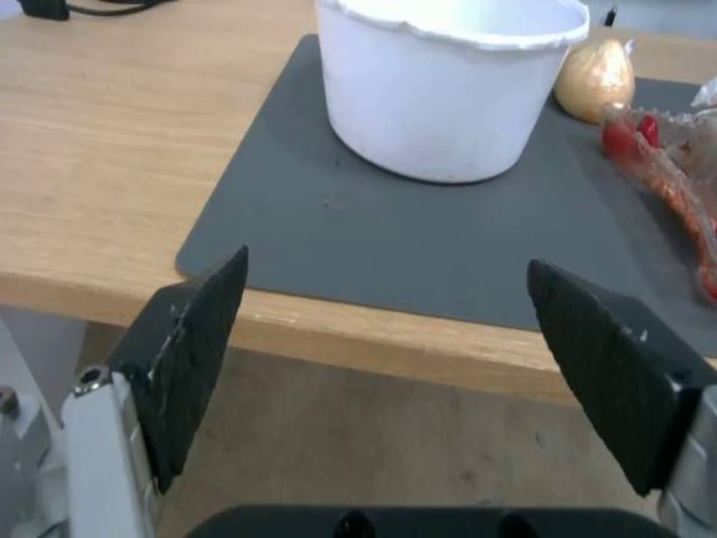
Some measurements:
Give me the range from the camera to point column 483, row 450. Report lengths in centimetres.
95 cm.
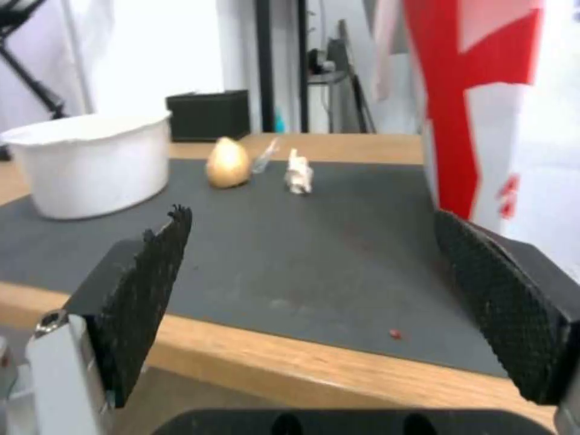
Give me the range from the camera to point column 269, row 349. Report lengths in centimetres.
22 cm.
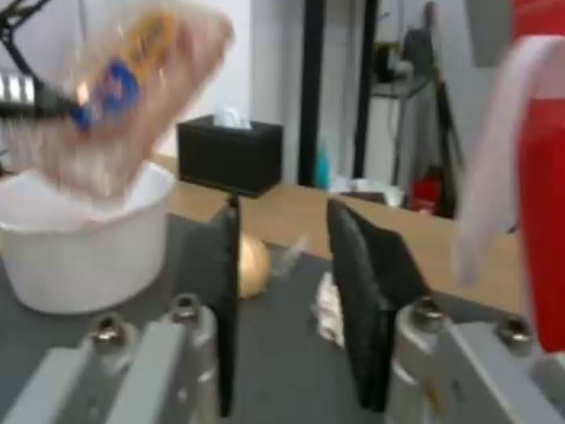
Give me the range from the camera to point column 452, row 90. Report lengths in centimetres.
272 cm.
